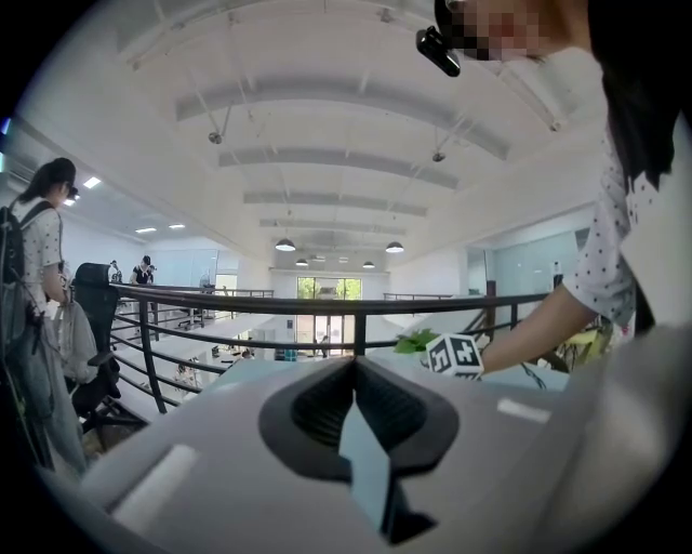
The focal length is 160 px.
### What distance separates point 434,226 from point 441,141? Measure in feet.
The estimated distance from point 441,141 to point 434,226 is 8.9 feet.

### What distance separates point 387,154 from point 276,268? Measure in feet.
The estimated distance from point 276,268 to point 387,154 is 17.9 feet.

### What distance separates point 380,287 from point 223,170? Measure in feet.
The estimated distance from point 223,170 to point 380,287 is 20.1 feet.

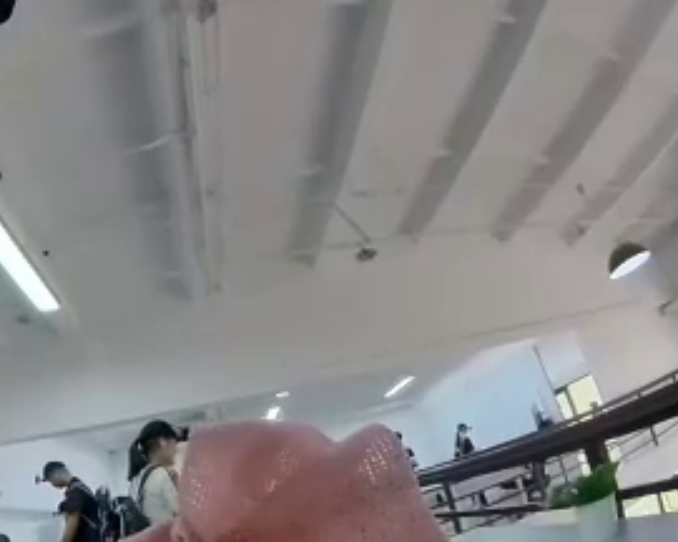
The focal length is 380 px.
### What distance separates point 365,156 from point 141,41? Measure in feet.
The estimated distance from point 141,41 to point 365,156 is 6.9 feet.

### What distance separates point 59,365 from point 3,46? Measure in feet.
The estimated distance from point 3,46 to point 59,365 is 10.2 feet.

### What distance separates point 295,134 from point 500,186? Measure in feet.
The estimated distance from point 500,186 to point 295,134 is 10.0 feet.

